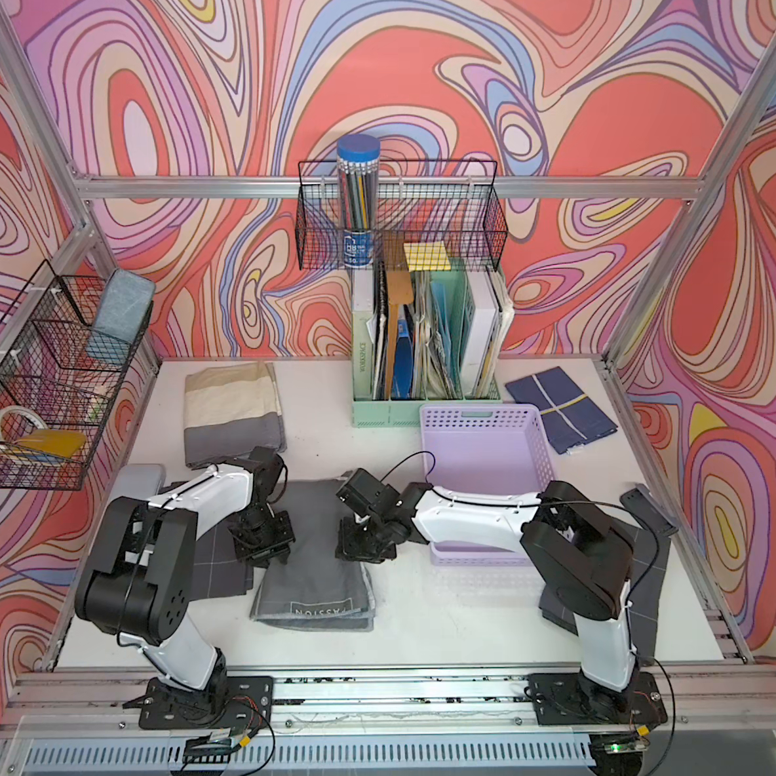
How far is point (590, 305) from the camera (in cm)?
116.0
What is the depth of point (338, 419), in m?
1.109
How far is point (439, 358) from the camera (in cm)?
97.4
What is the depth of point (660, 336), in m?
1.072
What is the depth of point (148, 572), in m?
0.491
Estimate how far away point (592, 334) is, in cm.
122.6
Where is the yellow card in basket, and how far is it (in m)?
(42, 440), 0.684 m
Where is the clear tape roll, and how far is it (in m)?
(40, 421), 0.747 m
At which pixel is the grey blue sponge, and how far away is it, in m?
(128, 297), 0.825 m
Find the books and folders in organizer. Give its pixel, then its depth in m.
(445, 336), 0.938 m
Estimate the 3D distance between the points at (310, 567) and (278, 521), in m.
0.113
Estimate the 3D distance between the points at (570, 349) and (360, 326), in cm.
64.7
